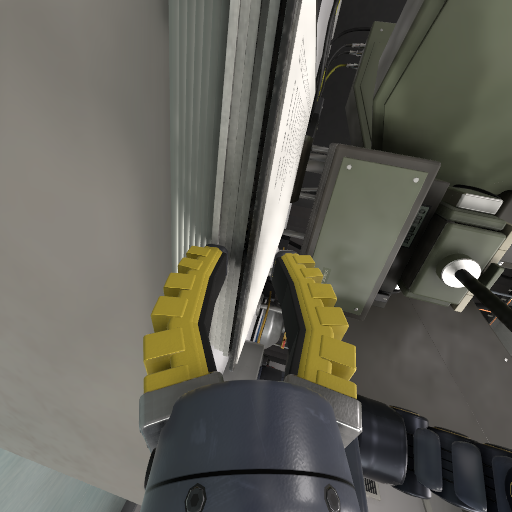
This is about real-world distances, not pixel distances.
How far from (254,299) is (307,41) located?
16.0 cm

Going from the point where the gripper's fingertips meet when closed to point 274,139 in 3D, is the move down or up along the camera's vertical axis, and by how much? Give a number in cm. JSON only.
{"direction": "up", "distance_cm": 6.3}

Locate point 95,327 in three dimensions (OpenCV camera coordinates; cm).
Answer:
(-19.2, 8.5, 28.2)

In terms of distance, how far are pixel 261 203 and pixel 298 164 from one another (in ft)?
0.911

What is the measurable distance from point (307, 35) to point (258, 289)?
0.530 ft

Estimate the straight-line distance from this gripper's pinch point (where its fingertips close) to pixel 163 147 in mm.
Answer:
121

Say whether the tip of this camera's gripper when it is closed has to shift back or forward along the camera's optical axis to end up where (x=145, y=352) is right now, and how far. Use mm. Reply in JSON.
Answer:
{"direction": "back", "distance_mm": 49}

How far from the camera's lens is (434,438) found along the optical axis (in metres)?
0.311

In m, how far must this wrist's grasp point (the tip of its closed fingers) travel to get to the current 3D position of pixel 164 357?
0.058

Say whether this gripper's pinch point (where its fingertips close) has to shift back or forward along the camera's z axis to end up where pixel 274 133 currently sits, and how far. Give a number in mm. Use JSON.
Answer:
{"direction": "back", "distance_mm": 23}

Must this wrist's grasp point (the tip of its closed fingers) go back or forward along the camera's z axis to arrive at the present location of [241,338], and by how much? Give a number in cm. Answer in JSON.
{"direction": "forward", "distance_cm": 3.9}

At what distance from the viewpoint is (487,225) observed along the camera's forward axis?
0.333 meters

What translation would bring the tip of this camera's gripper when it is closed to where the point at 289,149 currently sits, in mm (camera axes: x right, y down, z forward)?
(27, -88, 45)

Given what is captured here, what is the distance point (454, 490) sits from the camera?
0.283 metres

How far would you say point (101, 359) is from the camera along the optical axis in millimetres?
309

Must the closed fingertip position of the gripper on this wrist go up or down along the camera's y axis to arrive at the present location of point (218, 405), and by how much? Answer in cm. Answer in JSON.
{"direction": "down", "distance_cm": 2.1}

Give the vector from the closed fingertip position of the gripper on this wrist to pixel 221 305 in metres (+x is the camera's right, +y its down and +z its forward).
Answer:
(-0.020, 0.021, 0.038)

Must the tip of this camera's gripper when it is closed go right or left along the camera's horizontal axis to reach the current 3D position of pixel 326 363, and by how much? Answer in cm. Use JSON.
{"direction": "right", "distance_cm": 2.6}

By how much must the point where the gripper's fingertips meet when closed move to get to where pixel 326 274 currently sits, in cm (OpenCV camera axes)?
(12.6, 2.0, 29.1)

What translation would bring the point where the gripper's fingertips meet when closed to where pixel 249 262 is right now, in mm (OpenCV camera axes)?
(0, -9, 4)
